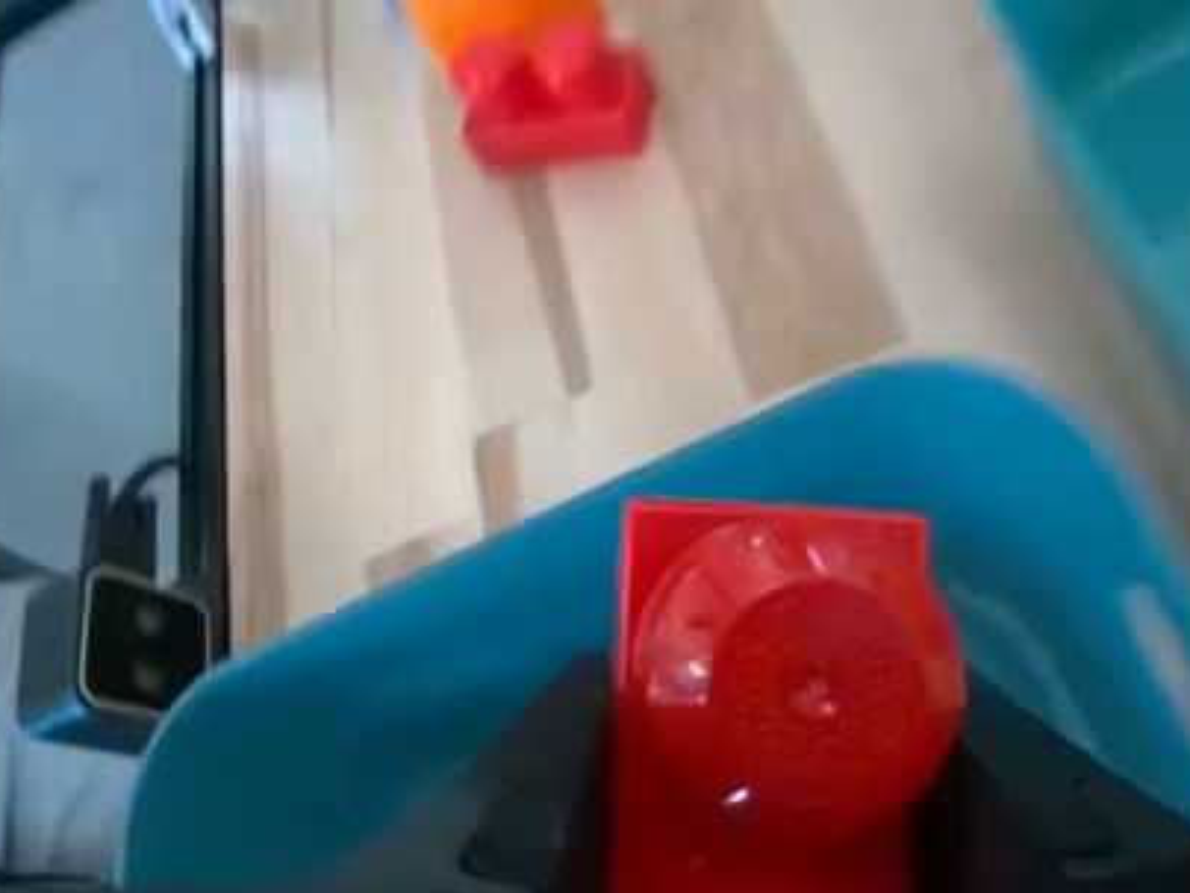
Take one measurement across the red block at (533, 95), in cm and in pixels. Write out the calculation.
True size ≈ 6.2 cm
Edges: (467, 105), (651, 80)
Apparent size = √((651 - 467)² + (105 - 80)²) = 186 px
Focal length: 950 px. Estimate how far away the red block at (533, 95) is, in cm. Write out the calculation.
Distance from the camera = focal length · true size / apparent size = 950 · 6.2 / 186 = 31.7 cm
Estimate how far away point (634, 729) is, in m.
0.085
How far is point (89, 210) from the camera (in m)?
1.910
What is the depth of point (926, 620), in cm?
7.7
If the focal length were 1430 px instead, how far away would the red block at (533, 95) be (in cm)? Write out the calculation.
Distance from the camera = focal length · true size / apparent size = 1430 · 6.2 / 186 = 47.7 cm
